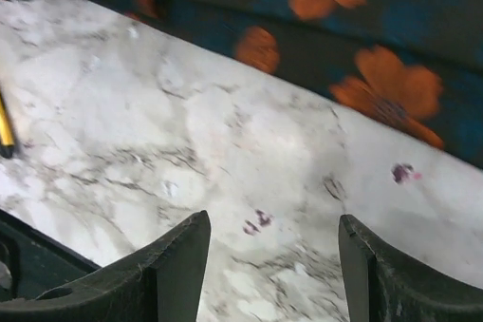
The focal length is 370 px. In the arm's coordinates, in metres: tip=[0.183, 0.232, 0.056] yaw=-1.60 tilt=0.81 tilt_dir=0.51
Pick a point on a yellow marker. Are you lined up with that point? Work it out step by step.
Yellow marker: pixel (0, 121)
Going straight down, the gripper lands at: (316, 199)
Offset right in the picture ≈ -0.267 m
Offset up in the picture ≈ 0.037 m
Picture right, in the arm's axes = (cos(yaw), sin(yaw)) = (cos(-1.60), sin(-1.60)) = (-0.029, -1.000)
Picture up, in the arm's axes = (-sin(yaw), cos(yaw)) = (1.000, -0.029)
Move = offset right × picture right + offset up × picture up = -0.267 × (-0.029, -1.000) + 0.037 × (1.000, -0.029) = (0.045, 0.266) m
New position = tip + move = (0.183, 0.232) + (0.045, 0.266) = (0.228, 0.498) m
Length of the move = √(0.045² + 0.266²) = 0.270 m
Lined up (within 0.02 m)? 0.270 ≥ 0.02, so no
